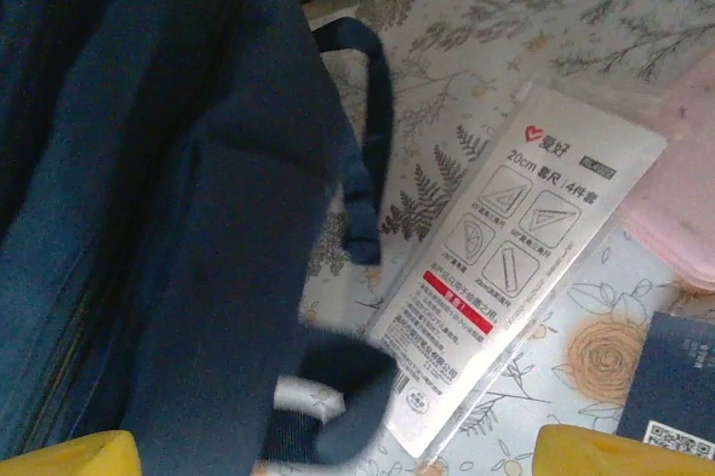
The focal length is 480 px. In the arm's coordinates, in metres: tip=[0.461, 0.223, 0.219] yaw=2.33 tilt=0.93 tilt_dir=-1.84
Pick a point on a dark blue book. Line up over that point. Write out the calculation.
Dark blue book: pixel (670, 403)
Where the gripper would land: (551, 431)
Error right in the picture ~ 0.055 m
Error up in the picture ~ 0.011 m
Picture right, in the arm's axes = (cos(yaw), sin(yaw)) = (cos(2.33), sin(2.33)) = (-0.688, 0.725)
Picture up, in the arm's axes = (-sin(yaw), cos(yaw)) = (-0.725, -0.688)
Move = error right * picture right + error up * picture up = 0.055 * (-0.688, 0.725) + 0.011 * (-0.725, -0.688) = (-0.046, 0.032) m
New position = tip + move = (0.461, 0.223) + (-0.046, 0.032) = (0.415, 0.255) m
Distance to move = sqrt((-0.046)**2 + 0.032**2) = 0.056 m
Lined up before moving (within 0.02 m)? 0.056 >= 0.02, so no
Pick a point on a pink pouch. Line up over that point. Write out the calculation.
Pink pouch: pixel (668, 210)
Where the gripper would land: (551, 431)
Error right in the picture ~ 0.072 m
Error up in the picture ~ 0.096 m
Picture right, in the arm's axes = (cos(yaw), sin(yaw)) = (cos(2.33), sin(2.33)) = (-0.688, 0.725)
Picture up, in the arm's axes = (-sin(yaw), cos(yaw)) = (-0.725, -0.688)
Move = error right * picture right + error up * picture up = 0.072 * (-0.688, 0.725) + 0.096 * (-0.725, -0.688) = (-0.119, -0.014) m
New position = tip + move = (0.461, 0.223) + (-0.119, -0.014) = (0.342, 0.209) m
Distance to move = sqrt((-0.119)**2 + (-0.014)**2) = 0.120 m
Lined up before moving (within 0.02 m)? 0.120 >= 0.02, so no
